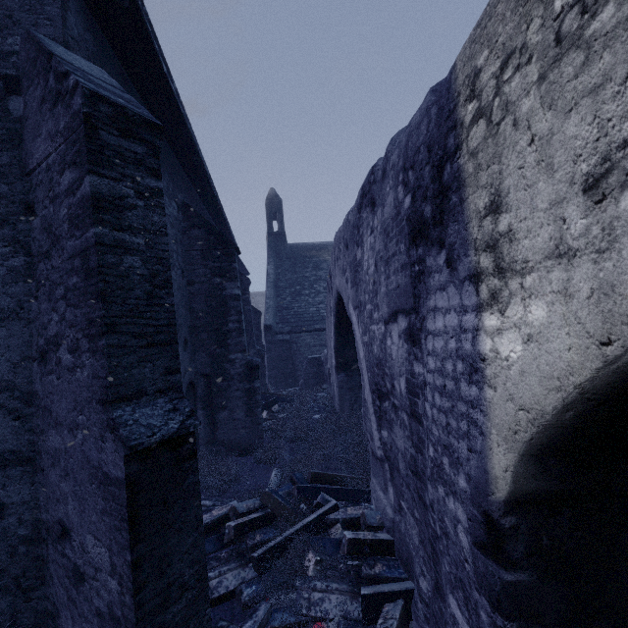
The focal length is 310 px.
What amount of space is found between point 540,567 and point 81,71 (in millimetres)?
4938

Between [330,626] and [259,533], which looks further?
[259,533]

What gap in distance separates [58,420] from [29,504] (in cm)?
110

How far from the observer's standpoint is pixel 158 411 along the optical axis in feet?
8.62

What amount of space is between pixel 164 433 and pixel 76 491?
3.52ft

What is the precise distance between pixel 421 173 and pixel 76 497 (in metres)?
3.76

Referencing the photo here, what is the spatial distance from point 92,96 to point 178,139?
468 centimetres

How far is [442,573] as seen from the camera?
229cm

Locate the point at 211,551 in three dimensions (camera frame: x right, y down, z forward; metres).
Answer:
(-1.30, 3.01, 3.97)

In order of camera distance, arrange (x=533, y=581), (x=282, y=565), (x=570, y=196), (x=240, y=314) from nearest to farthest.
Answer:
(x=570, y=196)
(x=533, y=581)
(x=282, y=565)
(x=240, y=314)

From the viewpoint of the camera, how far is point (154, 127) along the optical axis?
297 centimetres

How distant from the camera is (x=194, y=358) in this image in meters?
7.46

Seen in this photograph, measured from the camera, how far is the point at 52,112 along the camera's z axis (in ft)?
9.30

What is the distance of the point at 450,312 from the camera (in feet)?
5.81

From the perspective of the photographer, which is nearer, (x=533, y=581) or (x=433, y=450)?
(x=533, y=581)

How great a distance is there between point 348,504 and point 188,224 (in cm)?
676

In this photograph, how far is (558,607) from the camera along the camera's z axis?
4.68 ft

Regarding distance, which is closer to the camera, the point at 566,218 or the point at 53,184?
the point at 566,218

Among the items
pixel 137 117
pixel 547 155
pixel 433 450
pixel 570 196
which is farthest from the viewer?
pixel 137 117

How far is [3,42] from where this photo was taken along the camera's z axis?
11.0 feet

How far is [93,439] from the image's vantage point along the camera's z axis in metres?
2.54

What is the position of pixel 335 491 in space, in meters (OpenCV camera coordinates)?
(0.32, 2.68, 4.75)

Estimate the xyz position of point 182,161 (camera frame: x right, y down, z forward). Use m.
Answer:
(-3.18, -3.68, 7.57)
